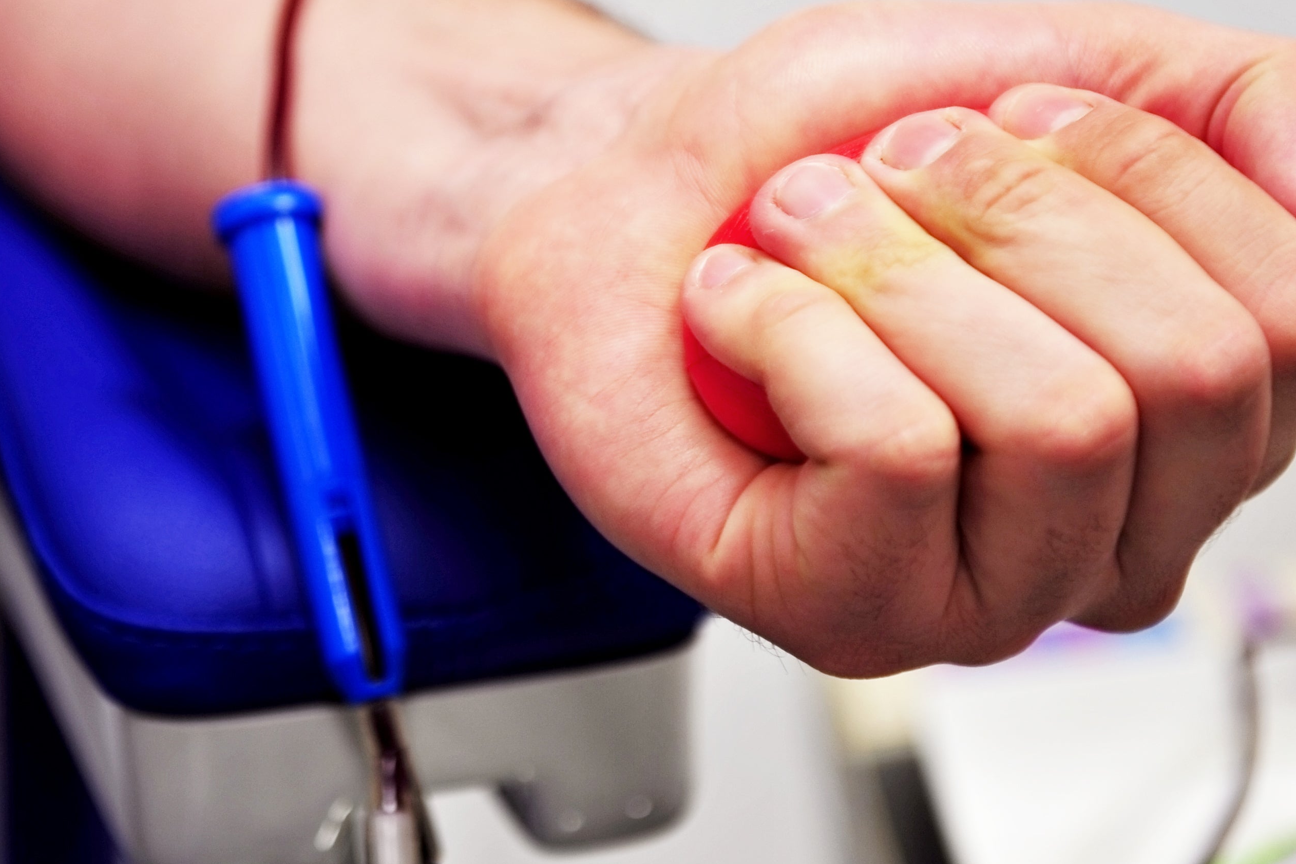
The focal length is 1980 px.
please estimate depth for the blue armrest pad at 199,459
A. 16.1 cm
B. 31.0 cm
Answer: B
